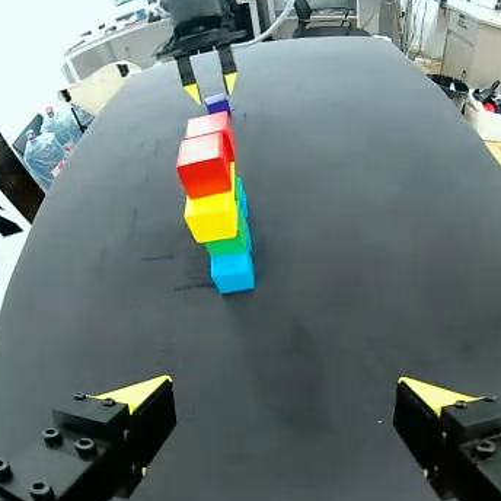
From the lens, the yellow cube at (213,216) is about 19.7 centimetres away.
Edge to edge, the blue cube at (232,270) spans 3.4 centimetres.
